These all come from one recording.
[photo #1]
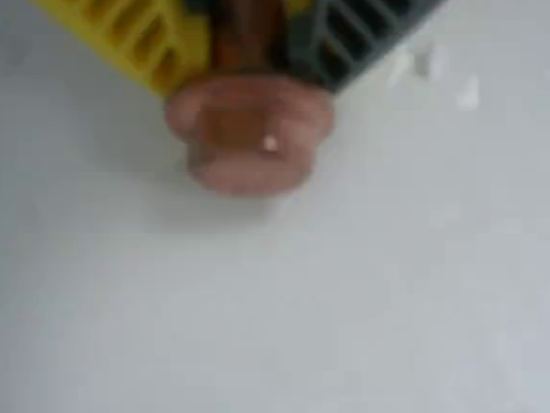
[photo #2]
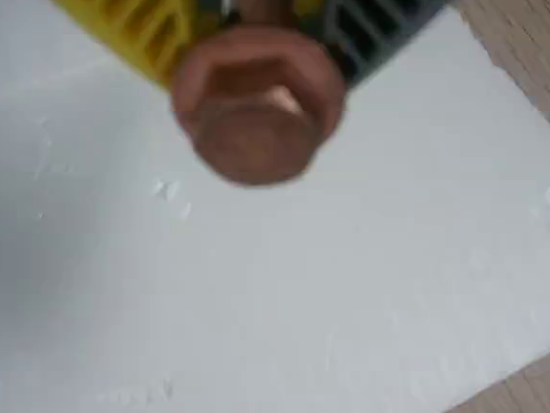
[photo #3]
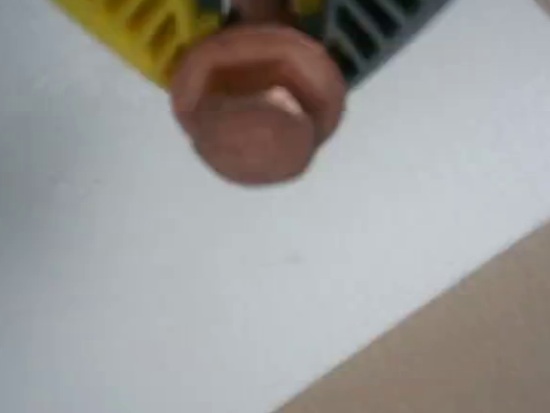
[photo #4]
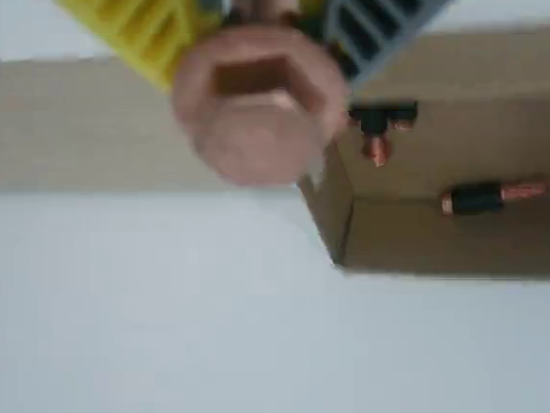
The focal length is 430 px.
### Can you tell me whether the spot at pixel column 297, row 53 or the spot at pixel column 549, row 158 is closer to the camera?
The spot at pixel column 297, row 53, I think.

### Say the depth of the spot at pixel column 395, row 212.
38.6 cm, roughly.

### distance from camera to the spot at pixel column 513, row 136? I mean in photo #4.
About 32.9 cm from the camera.

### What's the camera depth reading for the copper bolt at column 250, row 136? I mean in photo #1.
That's 9.3 cm.

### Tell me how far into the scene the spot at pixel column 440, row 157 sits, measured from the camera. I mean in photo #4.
About 35.4 cm.

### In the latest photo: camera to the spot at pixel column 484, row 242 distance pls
It's roughly 34.0 cm from the lens.

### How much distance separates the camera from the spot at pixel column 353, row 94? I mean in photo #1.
14.0 cm or so.

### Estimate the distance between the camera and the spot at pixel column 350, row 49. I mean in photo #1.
About 8.7 cm from the camera.

